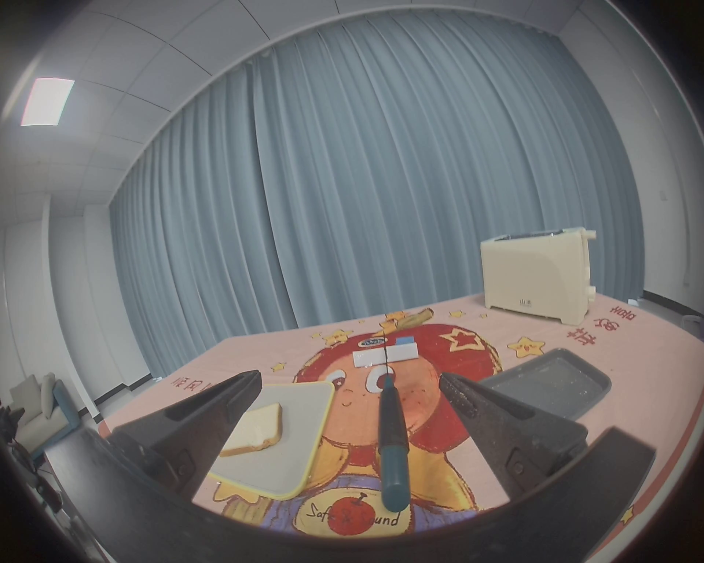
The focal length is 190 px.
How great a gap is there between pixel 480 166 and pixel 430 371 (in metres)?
1.118

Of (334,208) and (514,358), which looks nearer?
(514,358)

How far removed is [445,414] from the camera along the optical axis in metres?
0.178

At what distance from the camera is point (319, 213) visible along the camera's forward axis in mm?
1046

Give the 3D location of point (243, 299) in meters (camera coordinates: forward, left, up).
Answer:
(1.230, 0.762, -0.126)

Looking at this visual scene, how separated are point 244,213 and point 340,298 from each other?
82.3 cm

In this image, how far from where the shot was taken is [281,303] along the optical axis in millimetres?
1131

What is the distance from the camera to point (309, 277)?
110.3 centimetres

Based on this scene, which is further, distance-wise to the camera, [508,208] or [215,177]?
[215,177]

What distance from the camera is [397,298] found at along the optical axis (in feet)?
3.378

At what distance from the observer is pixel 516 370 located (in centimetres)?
18.4

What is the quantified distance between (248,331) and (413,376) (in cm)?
133.7

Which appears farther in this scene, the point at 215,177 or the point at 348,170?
the point at 215,177

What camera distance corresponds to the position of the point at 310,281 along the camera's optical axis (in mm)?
1108

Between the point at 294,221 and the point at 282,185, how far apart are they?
0.244 metres

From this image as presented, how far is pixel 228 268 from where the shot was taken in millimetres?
1202

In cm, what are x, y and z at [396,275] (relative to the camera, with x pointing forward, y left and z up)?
(100.3, -24.0, 3.4)

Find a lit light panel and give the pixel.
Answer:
(47,101)
